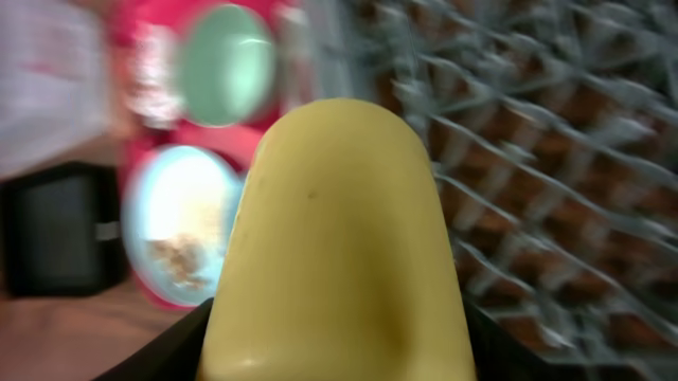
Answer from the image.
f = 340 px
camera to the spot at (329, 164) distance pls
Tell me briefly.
Roughly 8.8 cm.
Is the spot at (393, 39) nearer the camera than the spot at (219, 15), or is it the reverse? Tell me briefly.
Closer: the spot at (393, 39)
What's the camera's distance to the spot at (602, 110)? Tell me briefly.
Close to 22.3 cm.
